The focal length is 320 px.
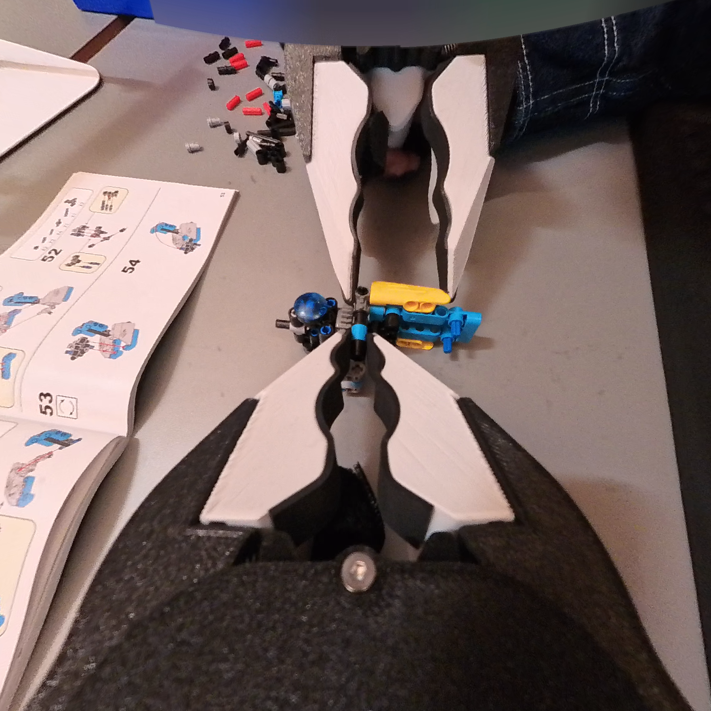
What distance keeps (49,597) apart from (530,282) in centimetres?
29.2

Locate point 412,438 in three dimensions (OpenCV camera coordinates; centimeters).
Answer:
(1.5, 2.1, 8.0)

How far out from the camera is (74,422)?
16.7 centimetres

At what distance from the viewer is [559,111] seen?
0.238 metres

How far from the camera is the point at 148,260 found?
21.2 cm

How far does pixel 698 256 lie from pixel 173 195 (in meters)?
0.349

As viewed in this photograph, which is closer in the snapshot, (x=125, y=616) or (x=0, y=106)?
(x=125, y=616)

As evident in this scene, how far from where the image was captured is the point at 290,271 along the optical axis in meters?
0.211

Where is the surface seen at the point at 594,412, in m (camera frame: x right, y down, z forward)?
(0.129, 0.031, 0.168)

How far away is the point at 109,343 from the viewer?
17.6 cm

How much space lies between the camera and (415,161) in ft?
0.750

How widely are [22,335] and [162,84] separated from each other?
0.883 feet

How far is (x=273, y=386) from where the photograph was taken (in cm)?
10.0

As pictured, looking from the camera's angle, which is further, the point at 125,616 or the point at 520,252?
the point at 520,252

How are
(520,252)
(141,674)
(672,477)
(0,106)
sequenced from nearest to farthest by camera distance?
(141,674) → (672,477) → (520,252) → (0,106)

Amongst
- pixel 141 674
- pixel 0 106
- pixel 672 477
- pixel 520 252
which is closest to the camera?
pixel 141 674

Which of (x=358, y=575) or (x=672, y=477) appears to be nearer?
(x=358, y=575)

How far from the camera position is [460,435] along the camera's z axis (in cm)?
8.1

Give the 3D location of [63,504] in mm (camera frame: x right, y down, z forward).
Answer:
(-123, 63, 135)

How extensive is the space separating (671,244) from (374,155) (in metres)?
0.199

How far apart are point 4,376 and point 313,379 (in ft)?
0.585

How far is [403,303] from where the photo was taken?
6.24 inches

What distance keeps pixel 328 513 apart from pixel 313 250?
0.181 meters
